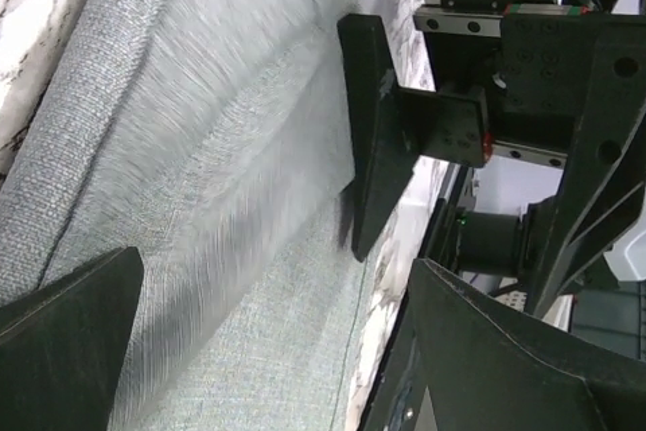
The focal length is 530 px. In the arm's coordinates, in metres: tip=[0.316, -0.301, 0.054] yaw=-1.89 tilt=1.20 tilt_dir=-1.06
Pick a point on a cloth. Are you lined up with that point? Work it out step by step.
Cloth: pixel (190, 136)
Going straight down, the gripper lands at: (170, 257)
Offset right in the picture ~ 0.005 m
Offset up in the picture ~ 0.038 m
Picture right, in the arm's axes = (cos(yaw), sin(yaw)) = (cos(-1.89), sin(-1.89)) = (-0.314, -0.949)
Picture up, in the arm's axes = (-sin(yaw), cos(yaw)) = (0.949, -0.314)
Move = offset right * picture right + offset up * picture up = 0.005 * (-0.314, -0.949) + 0.038 * (0.949, -0.314) = (0.034, -0.017) m
Target = tip + move = (0.316, -0.301) + (0.034, -0.017) = (0.350, -0.318) m
Length of the move = sqrt(0.034**2 + (-0.017)**2) = 0.038 m
Lined up (within 0.02 m)? 0.038 >= 0.02, so no
